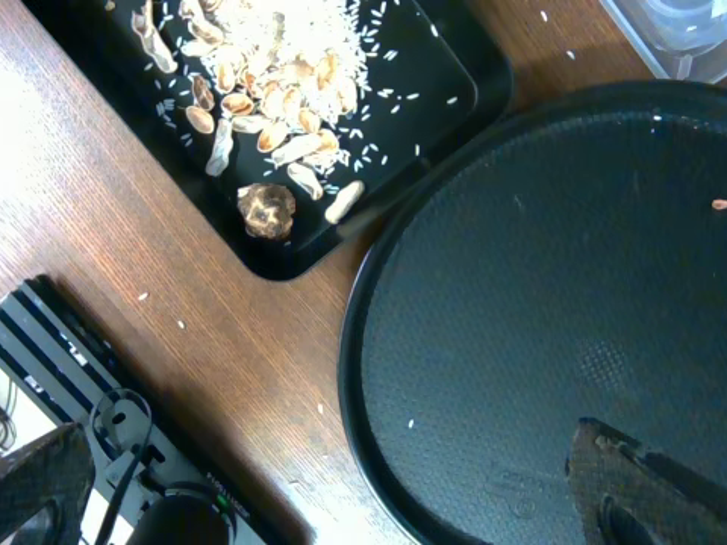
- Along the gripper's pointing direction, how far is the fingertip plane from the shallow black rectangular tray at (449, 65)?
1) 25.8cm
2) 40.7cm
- 1
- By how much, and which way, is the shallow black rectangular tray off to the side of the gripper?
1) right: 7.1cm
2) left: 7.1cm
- 1
